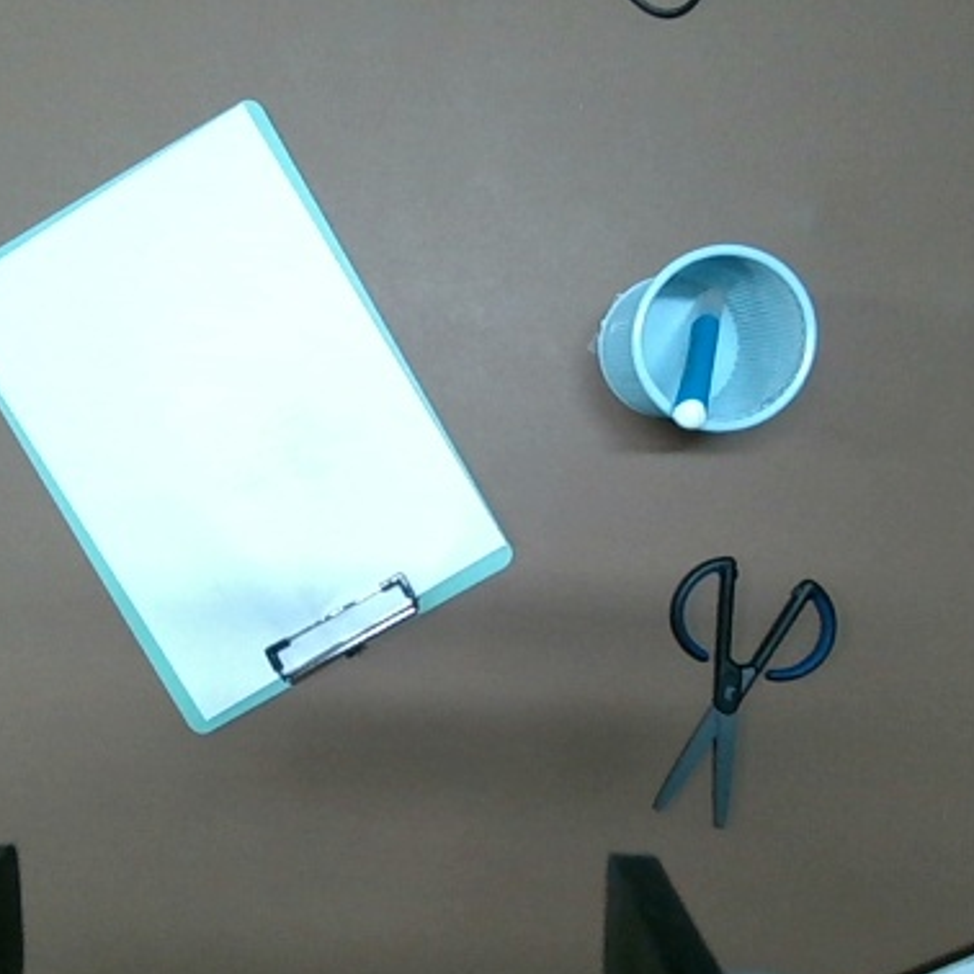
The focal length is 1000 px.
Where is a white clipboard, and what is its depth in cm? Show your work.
Location: (184, 349)
Opposite edges: (93, 194), (357, 646)
Size in the image = sqrt((357 - 93)^2 + (646 - 194)^2) = 523 px
Actual size: about 30.5 cm
Distance = focal length * actual size / size in the image = 1000 * 30.5 / 523 = 58.3 cm
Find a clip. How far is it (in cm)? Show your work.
Location: (356, 624)
Opposite edges: (275, 670), (414, 592)
Size in the image = sqrt((414 - 275)^2 + (670 - 592)^2) = 159 px
Actual size: about 9.5 cm
Distance = focal length * actual size / size in the image = 1000 * 9.5 / 159 = 59.7 cm
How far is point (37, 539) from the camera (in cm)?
59.8
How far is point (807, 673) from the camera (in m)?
0.59
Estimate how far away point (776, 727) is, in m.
0.60
